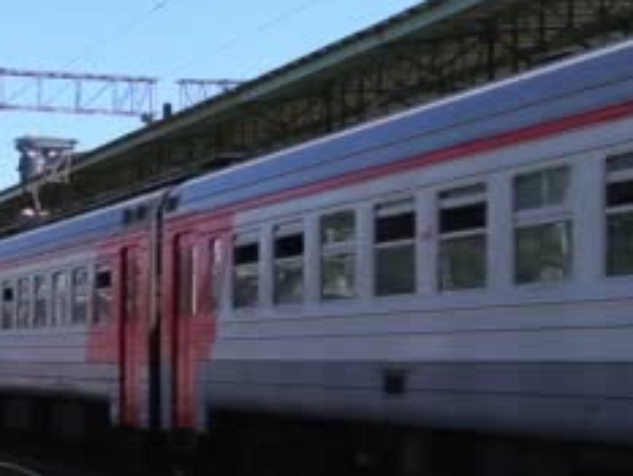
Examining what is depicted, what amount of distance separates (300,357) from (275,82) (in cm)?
1317

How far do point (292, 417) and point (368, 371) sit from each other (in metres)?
1.78

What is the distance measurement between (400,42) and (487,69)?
1555 millimetres

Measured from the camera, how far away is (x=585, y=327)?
9584 mm

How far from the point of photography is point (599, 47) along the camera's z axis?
9.95 metres

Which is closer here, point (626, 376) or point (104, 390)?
point (626, 376)

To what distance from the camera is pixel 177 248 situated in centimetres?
1648

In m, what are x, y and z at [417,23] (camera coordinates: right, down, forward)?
(1.20, -2.57, 21.23)

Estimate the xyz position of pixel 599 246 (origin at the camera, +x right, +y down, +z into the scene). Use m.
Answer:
(1.51, 0.04, 9.48)

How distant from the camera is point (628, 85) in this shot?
30.4ft

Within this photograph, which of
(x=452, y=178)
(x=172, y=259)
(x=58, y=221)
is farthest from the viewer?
(x=58, y=221)

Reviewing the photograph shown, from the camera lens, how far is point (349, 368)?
12.5 meters

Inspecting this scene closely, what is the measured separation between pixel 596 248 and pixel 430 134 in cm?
217

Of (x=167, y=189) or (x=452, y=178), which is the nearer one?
(x=452, y=178)

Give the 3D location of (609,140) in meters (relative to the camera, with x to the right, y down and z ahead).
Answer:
(1.55, -0.52, 9.40)

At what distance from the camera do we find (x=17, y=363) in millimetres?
22805

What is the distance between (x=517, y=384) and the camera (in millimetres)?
10223

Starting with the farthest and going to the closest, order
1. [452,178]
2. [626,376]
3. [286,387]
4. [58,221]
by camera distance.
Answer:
[58,221] → [286,387] → [452,178] → [626,376]

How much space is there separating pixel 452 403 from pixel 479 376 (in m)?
0.36

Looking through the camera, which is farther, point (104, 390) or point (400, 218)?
point (104, 390)

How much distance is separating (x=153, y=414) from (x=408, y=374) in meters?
6.03

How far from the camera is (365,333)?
481 inches

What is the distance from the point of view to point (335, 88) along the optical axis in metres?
27.0
